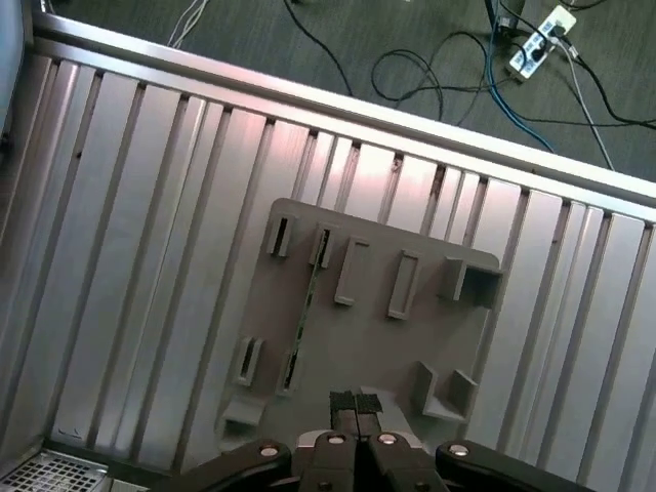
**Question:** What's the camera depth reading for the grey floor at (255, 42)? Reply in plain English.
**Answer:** 118 centimeters.

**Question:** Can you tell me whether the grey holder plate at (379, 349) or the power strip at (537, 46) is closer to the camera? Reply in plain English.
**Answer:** The grey holder plate, by the look of it.

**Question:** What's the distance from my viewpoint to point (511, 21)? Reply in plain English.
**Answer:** Somewhere near 114 centimeters.

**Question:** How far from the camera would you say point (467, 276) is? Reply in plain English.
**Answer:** I'd estimate 35 centimeters.

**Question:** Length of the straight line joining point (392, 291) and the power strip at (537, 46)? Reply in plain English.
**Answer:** Roughly 117 centimeters.

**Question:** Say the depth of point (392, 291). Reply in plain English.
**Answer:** About 35 centimeters.

